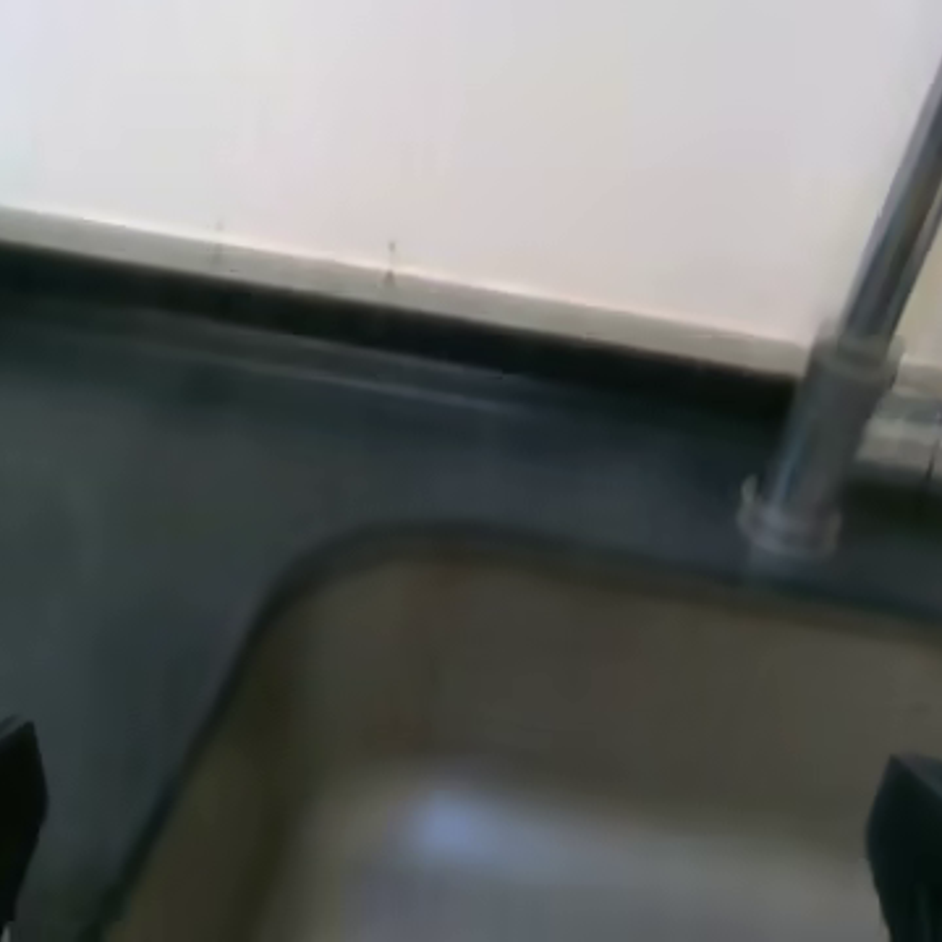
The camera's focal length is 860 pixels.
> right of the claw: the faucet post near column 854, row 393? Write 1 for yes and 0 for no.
1
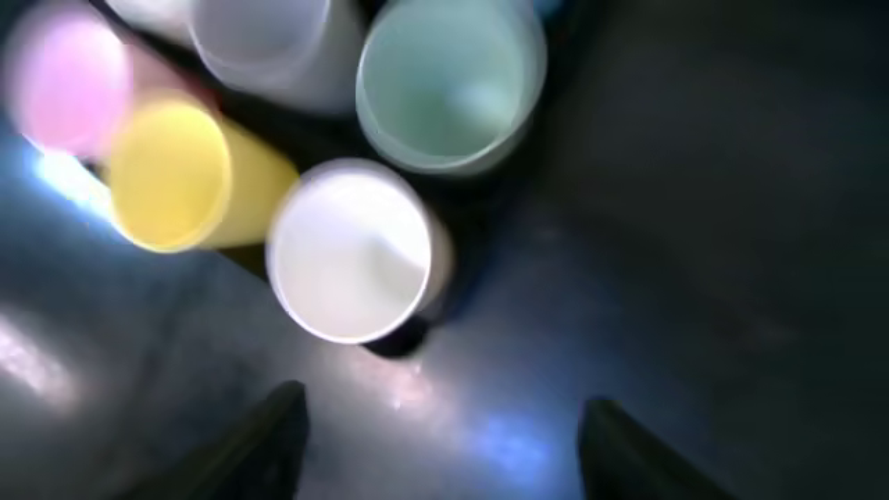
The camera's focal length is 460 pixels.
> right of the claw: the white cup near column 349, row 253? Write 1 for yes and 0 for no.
0
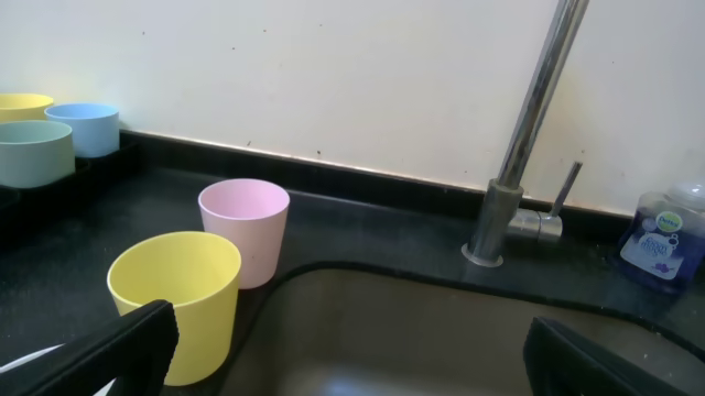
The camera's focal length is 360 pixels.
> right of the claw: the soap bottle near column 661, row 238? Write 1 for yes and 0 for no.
1
